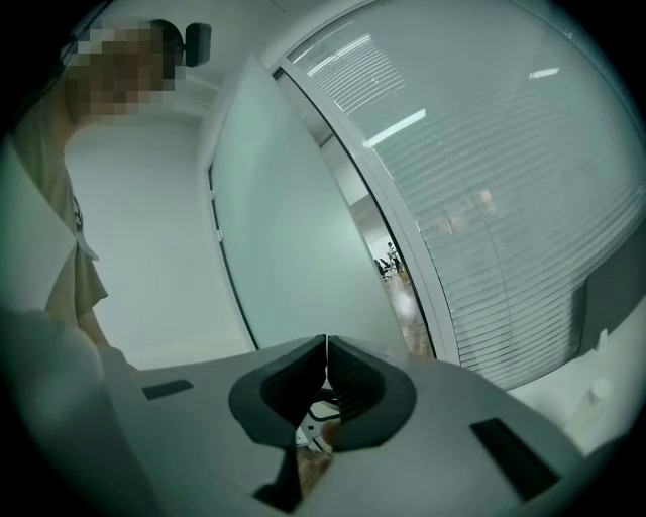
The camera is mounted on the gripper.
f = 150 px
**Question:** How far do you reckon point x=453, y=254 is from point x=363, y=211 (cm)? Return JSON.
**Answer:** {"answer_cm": 19.9}

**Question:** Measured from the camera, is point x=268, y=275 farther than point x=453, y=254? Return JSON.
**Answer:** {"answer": true}

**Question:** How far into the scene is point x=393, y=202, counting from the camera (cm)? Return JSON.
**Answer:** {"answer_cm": 28.6}

